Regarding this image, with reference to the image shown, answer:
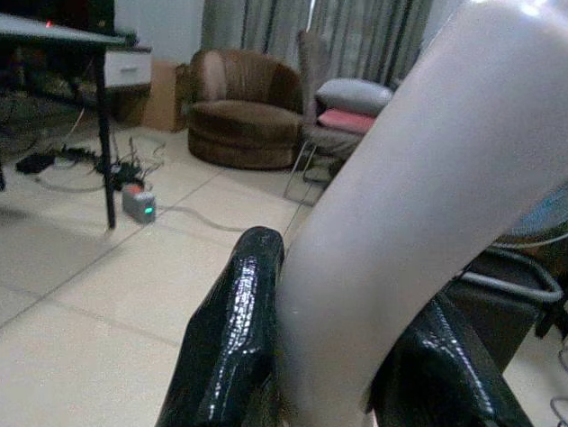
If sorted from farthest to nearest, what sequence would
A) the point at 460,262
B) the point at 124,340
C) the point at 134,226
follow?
the point at 134,226 → the point at 124,340 → the point at 460,262

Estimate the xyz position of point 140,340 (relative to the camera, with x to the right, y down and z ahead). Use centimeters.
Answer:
(-34.7, 30.9, 88.7)

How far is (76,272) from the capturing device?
1.054 metres

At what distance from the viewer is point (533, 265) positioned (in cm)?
93.6

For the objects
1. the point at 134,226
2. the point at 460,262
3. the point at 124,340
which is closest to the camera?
the point at 460,262

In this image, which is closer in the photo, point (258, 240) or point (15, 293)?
point (258, 240)

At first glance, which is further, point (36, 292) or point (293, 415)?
point (36, 292)

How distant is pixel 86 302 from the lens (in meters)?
0.963

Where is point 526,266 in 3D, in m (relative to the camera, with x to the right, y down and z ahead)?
(0.625, 0.136, 0.940)

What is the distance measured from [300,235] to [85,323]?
101.1 centimetres

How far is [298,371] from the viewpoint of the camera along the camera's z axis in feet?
0.212

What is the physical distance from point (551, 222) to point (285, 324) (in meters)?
0.939

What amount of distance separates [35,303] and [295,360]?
1097 mm

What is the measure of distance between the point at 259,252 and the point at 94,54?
1172mm

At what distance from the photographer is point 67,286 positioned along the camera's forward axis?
1.002m

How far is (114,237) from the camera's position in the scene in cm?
123.6

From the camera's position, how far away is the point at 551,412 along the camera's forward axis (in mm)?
896

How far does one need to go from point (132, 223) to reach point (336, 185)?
1381 millimetres

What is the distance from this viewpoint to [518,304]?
80.9cm

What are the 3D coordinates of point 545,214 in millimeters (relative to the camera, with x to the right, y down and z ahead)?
(572, 3, 796)

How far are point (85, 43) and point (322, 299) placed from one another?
1.126 m

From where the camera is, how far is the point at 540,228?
803 mm

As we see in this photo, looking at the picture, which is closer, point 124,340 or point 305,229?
point 305,229
